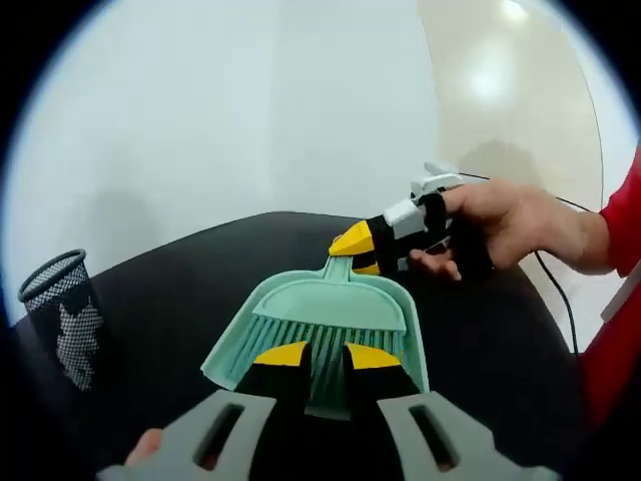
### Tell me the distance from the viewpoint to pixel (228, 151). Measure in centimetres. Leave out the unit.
50.7

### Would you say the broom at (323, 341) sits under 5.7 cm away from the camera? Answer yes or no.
No

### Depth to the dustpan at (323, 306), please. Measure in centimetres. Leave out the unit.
14.5

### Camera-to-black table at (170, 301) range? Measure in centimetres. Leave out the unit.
18.9

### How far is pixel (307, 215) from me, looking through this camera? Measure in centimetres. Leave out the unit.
60.8

